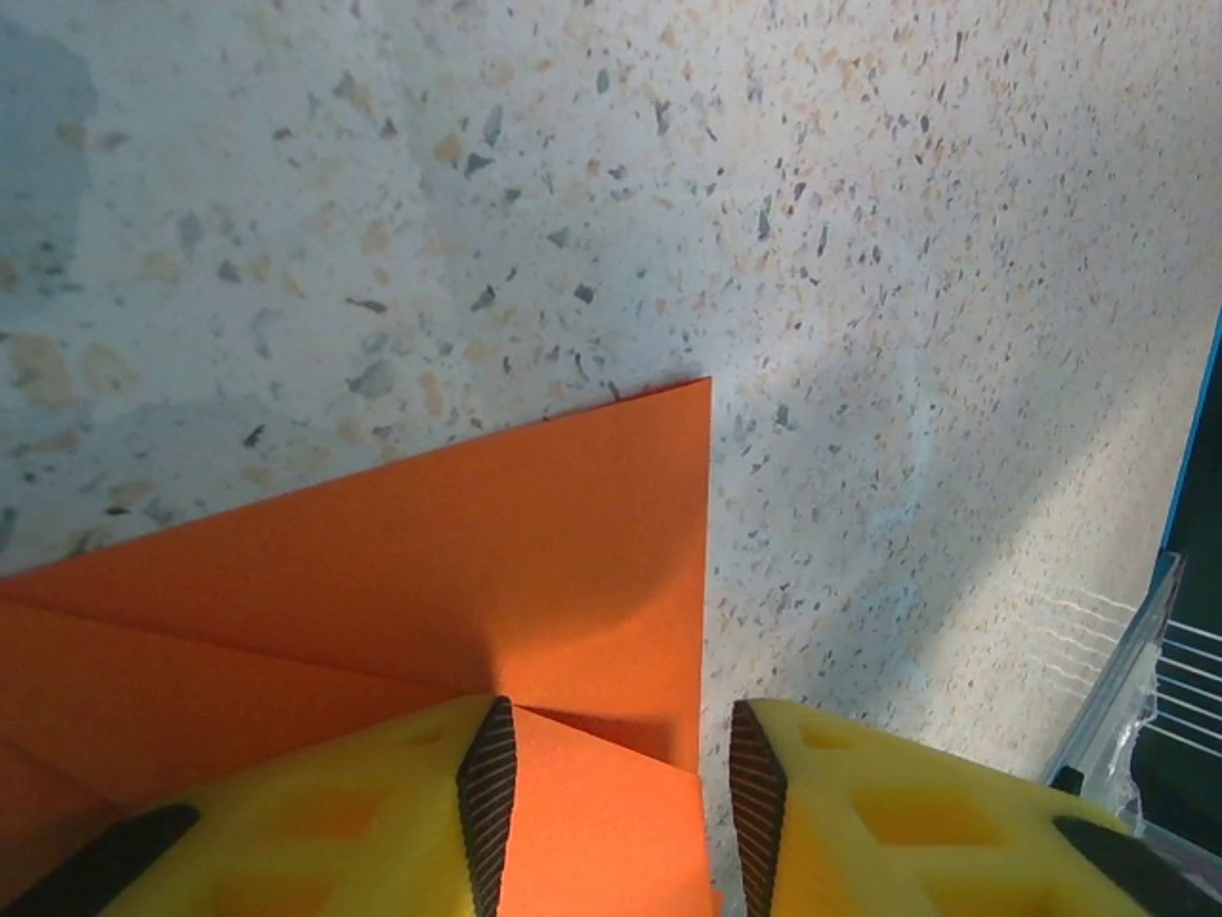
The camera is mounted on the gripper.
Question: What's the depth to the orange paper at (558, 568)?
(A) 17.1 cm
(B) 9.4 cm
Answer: B

